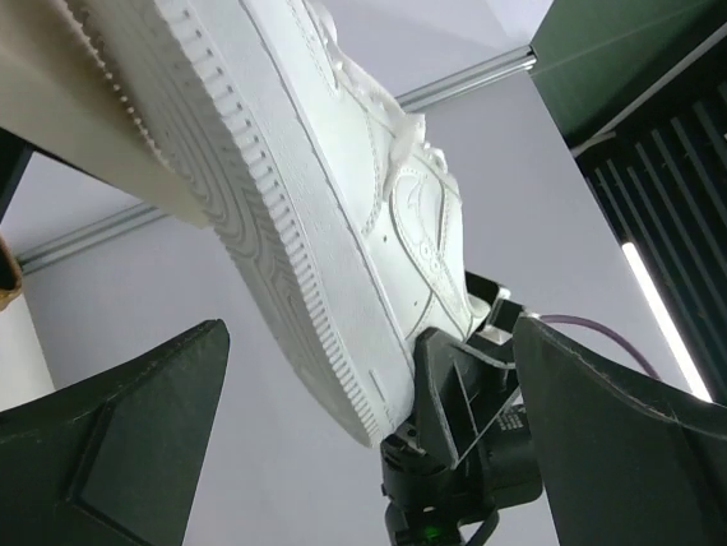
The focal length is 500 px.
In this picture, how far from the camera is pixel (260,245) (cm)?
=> About 17.3 centimeters
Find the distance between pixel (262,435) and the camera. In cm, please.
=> About 80.8 centimeters
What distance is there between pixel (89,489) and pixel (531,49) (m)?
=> About 0.925 meters
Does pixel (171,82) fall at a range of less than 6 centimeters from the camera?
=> Nope
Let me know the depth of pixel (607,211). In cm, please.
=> About 273.7 centimeters
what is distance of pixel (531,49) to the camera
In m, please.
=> About 0.837 meters
